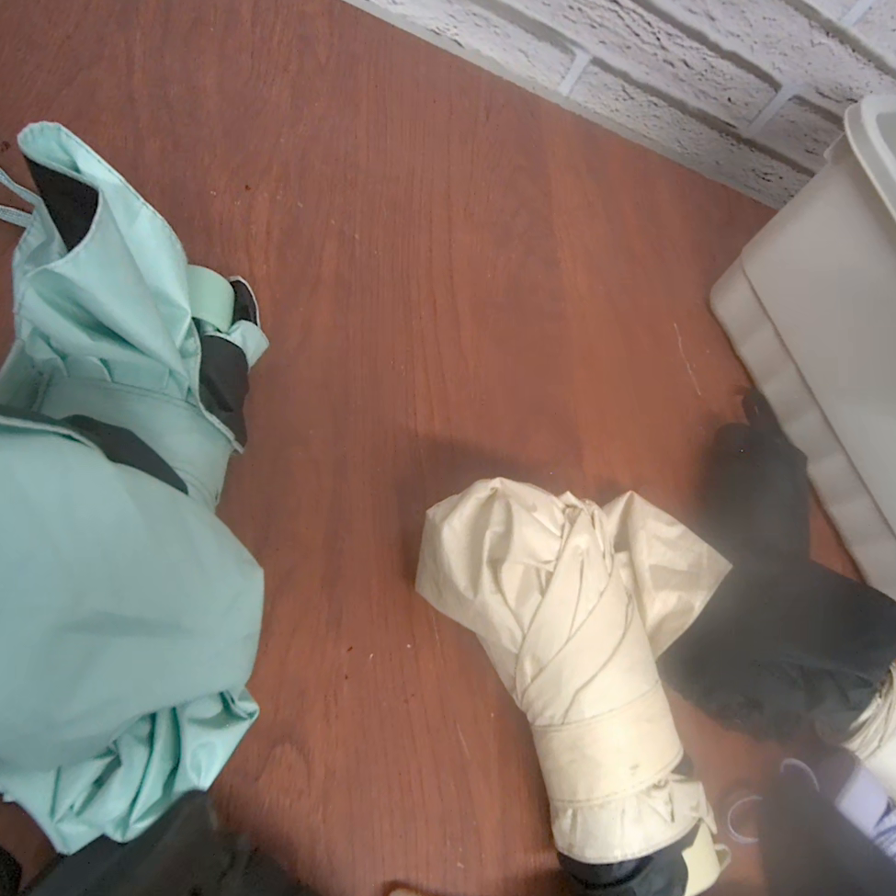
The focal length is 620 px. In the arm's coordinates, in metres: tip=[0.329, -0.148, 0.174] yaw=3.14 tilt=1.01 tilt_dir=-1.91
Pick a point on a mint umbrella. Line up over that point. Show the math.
Mint umbrella: at (15, 555)
Spot straight below the gripper: (294, 790)
Offset right in the image ≈ -0.086 m
Offset up in the image ≈ 0.047 m
Image right, in the arm's axes = (cos(yaw), sin(yaw)) = (cos(3.14), sin(3.14)) = (-1.000, 0.002)
Image up, in the arm's axes = (-sin(yaw), cos(yaw)) = (-0.002, -1.000)
Move = offset right · image right + offset up · image up = -0.086 · (-1.000, 0.002) + 0.047 · (-0.002, -1.000) = (0.086, -0.047) m
Target = tip + move = (0.329, -0.148) + (0.086, -0.047) = (0.415, -0.195) m
Length of the move = √(0.086² + (-0.047)²) = 0.098 m
Already lined up (within 0.02 m)? 0.098 ≥ 0.02, so no
